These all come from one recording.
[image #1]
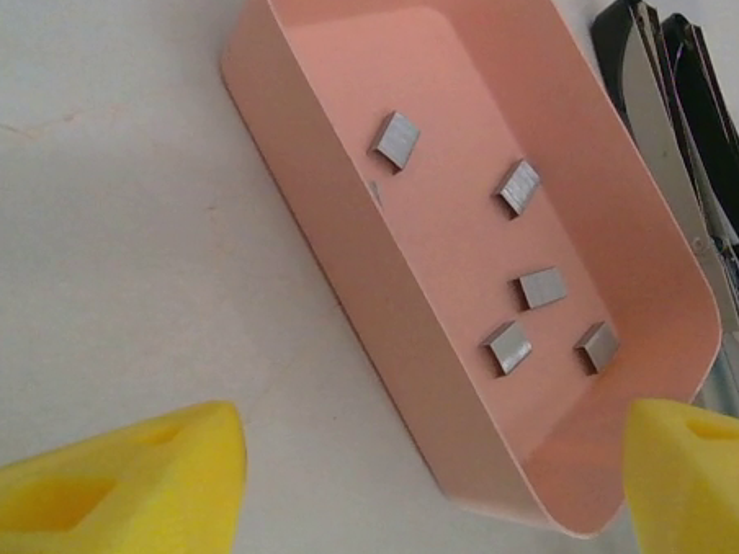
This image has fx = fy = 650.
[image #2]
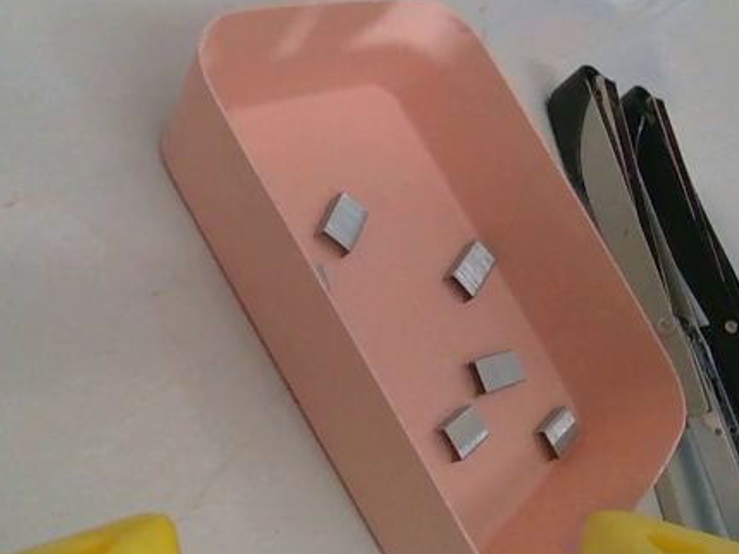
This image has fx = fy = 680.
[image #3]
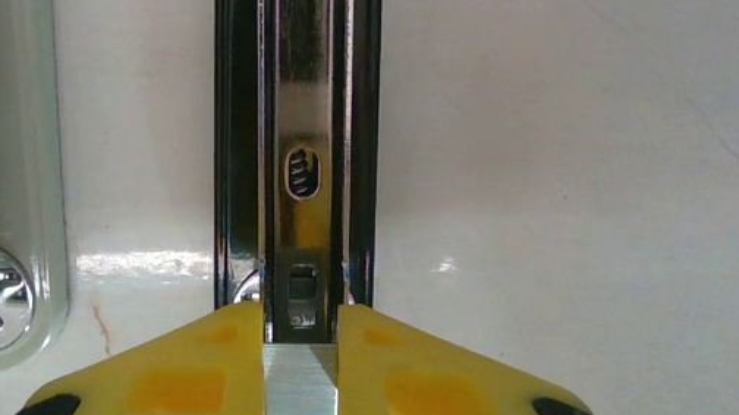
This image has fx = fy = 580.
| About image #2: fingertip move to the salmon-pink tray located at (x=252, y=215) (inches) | left by 1; up by 1; forward by 4 |
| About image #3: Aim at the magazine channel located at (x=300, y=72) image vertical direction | up |
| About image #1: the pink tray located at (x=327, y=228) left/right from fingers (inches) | left by 1 |
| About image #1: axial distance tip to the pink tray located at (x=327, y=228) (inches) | 3 |
